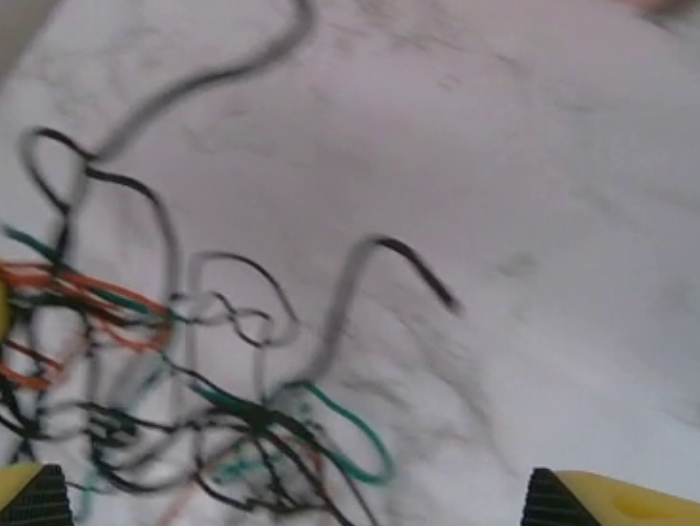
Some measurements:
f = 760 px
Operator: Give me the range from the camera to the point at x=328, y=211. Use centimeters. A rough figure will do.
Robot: 36
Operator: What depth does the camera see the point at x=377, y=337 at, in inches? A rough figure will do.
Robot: 12
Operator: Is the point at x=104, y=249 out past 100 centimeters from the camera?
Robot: No
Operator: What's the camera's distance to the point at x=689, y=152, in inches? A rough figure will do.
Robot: 11
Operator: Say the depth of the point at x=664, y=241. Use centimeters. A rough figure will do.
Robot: 27
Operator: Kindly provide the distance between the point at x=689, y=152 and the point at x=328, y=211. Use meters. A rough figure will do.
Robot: 0.15
